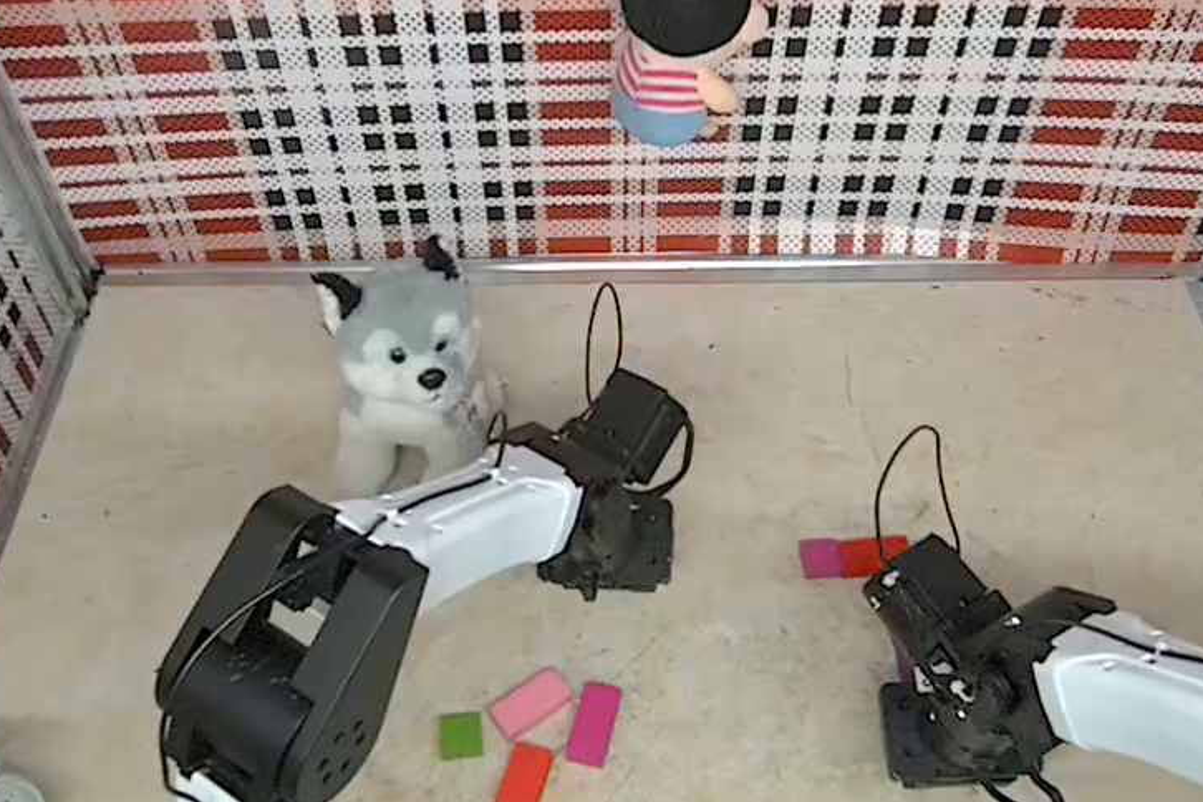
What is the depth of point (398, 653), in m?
0.566
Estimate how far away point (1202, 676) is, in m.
0.568
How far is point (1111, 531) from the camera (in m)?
1.036
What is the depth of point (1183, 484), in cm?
107.5
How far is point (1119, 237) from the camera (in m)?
1.257
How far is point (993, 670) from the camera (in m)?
0.663
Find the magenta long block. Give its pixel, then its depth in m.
(595, 721), 0.934 m
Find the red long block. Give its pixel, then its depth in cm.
(527, 773), 90.1 cm
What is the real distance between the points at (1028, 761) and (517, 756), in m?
0.360
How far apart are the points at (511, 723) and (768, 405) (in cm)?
38.7
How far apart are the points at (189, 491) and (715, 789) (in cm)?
52.9
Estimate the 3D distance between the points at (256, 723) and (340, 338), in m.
0.439
